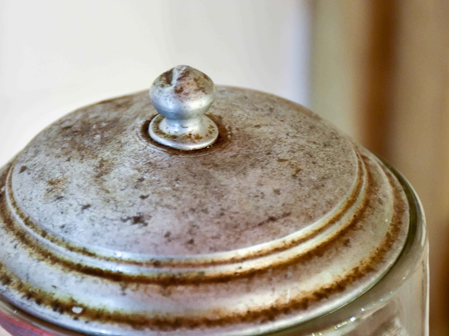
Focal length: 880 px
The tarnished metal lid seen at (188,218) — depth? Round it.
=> 27 centimeters.
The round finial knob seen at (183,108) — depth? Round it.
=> 29 centimeters.
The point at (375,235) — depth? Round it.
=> 28 centimeters.
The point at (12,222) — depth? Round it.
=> 29 centimeters.
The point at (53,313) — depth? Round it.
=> 26 centimeters.
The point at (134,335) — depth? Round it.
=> 26 centimeters.
